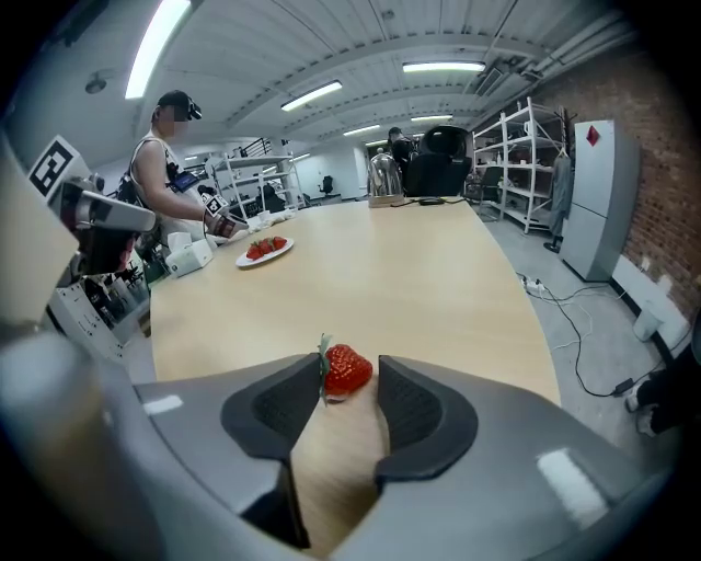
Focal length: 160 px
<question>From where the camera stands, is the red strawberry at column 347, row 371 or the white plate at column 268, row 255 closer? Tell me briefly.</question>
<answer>The red strawberry is closer to the camera.</answer>
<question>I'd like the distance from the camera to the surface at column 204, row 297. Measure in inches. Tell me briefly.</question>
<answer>10.2 inches.</answer>
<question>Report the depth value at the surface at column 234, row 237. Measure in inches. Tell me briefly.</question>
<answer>Looks like 30.0 inches.</answer>
